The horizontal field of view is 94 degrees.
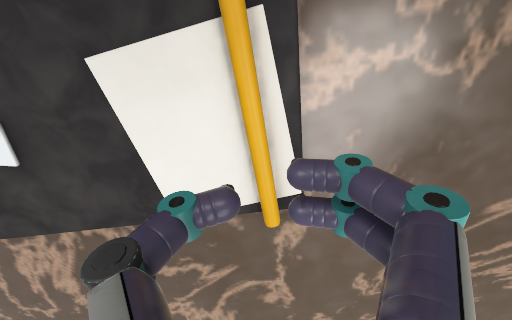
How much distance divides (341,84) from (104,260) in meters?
0.264

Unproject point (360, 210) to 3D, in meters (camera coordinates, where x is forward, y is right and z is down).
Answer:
(0.093, 0.041, 0.020)

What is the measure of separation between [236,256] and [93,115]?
29.3cm

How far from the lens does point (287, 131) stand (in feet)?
0.907

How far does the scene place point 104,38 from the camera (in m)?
0.228

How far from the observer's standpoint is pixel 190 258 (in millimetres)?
407

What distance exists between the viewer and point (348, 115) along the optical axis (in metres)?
0.284

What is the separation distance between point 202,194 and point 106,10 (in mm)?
221

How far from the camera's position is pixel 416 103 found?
10.92 inches

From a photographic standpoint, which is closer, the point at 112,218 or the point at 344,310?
the point at 112,218

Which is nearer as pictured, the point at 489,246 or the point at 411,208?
the point at 411,208

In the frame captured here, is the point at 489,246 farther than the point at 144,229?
Yes

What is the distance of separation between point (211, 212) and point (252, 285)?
1.351 feet

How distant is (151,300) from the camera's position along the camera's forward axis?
63 mm

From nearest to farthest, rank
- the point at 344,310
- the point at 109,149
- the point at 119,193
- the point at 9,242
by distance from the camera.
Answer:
the point at 109,149 < the point at 119,193 < the point at 9,242 < the point at 344,310

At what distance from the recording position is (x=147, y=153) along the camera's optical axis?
288 millimetres

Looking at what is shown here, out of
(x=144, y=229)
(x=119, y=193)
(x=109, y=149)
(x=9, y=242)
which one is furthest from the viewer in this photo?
(x=9, y=242)

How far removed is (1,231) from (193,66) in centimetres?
38.4

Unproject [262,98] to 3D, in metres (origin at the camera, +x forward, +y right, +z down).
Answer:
(0.257, 0.007, -0.066)

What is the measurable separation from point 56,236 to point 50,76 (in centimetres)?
26.4

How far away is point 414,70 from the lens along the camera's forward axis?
0.850 feet

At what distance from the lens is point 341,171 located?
0.087 meters

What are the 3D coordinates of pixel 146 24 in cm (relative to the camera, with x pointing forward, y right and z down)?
(22.3, -10.1, -12.5)
